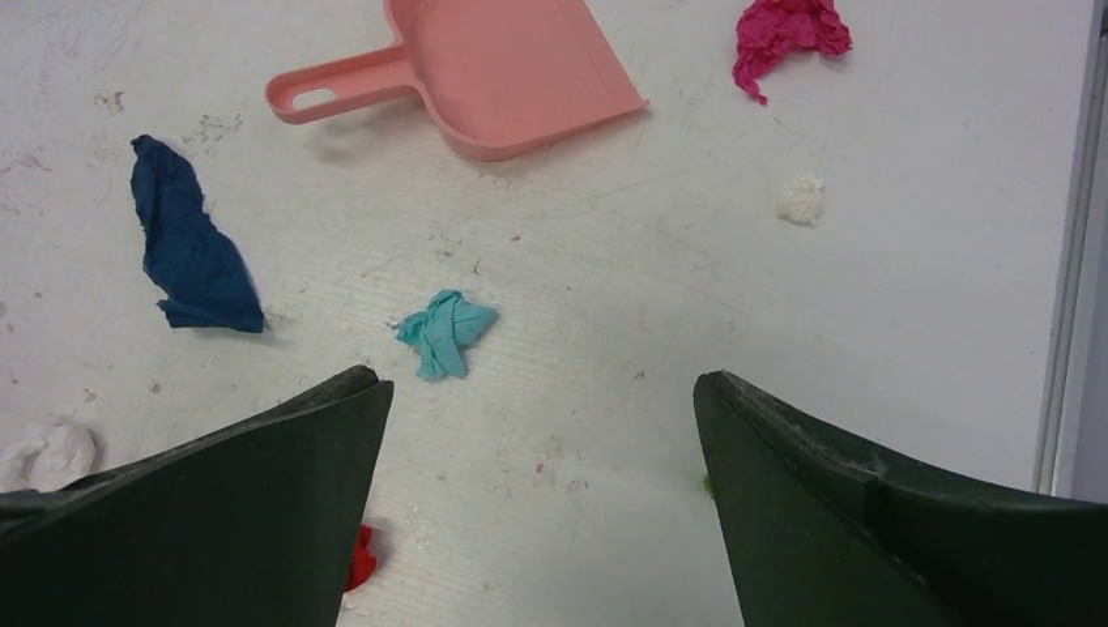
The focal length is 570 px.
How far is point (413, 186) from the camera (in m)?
0.34
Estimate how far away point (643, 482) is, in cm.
30.5
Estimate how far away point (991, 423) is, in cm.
31.1
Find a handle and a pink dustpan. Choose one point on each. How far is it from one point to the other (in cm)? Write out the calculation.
Handle: at (367, 79), depth ≈ 32.4 cm
Pink dustpan: at (510, 65), depth ≈ 35.6 cm
Offset across the image ≈ 8.2 cm
Depth offset = 35.6 - 32.4 = 3.2 cm
Distance = sqrt(offset across the image^2 + depth offset^2) = sqrt(8.2^2 + 3.2^2) = 8.8 cm
